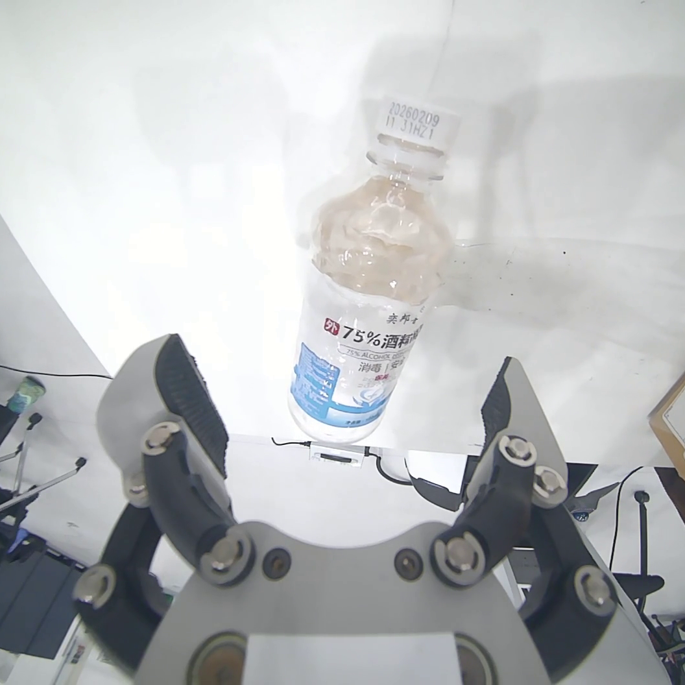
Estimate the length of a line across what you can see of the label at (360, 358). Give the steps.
Real span ≈ 5.4 cm
Opposite edges: (298, 339), (400, 371)
Span in the image = √((400 - 298)² + (371 - 339)²) = 107 px
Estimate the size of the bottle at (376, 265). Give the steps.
Real span ≈ 16.6 cm
Opposite edges: (335, 443), (415, 102)
Span in the image = √((415 - 335)² + (443 - 102)²) = 350 px
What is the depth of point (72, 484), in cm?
218.0
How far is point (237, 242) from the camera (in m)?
0.18
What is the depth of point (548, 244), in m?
0.16
